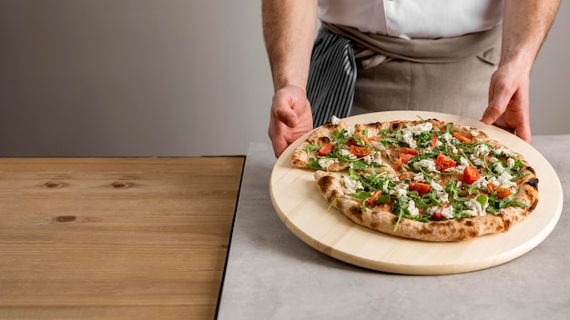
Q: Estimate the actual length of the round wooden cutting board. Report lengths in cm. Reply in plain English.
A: 34 cm.
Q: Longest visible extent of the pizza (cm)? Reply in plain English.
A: 32 cm.
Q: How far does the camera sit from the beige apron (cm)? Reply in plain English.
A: Its depth is about 181 cm.
